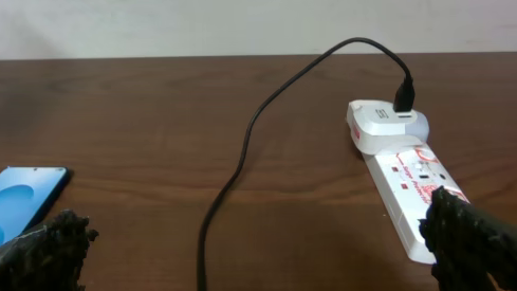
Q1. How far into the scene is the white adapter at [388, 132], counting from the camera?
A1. That's 0.322 meters.

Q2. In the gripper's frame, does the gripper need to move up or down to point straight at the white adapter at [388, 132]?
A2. The gripper should go down.

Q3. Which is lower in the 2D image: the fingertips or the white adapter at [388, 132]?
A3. In the 2D image, the fingertips appear lower than the white adapter at [388, 132].

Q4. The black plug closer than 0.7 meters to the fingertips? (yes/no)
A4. Yes.

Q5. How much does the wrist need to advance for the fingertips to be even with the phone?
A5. 0.172 meters or so.

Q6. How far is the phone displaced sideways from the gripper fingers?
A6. Roughly 0.214 meters left for the phone.

